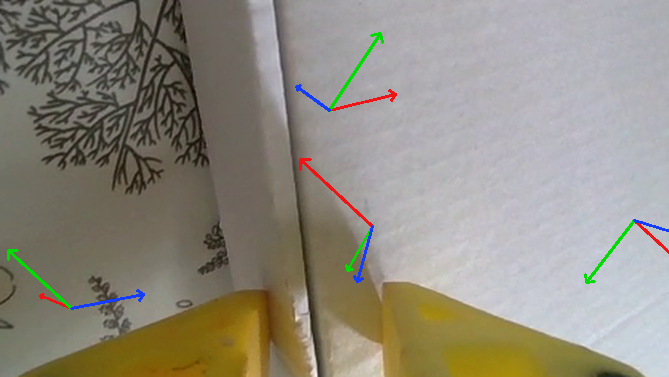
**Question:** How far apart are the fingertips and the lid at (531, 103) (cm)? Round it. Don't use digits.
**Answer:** Five centimetres.

